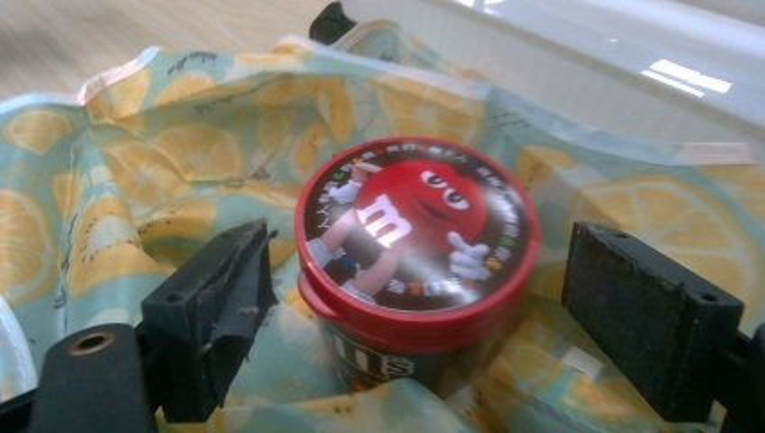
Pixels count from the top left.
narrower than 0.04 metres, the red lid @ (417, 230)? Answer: no
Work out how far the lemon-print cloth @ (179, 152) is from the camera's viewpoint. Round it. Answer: The depth is 20 centimetres.
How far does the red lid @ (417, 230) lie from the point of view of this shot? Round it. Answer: 10 centimetres from the camera.
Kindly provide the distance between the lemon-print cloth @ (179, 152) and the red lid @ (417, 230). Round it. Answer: Estimated: 15 centimetres.
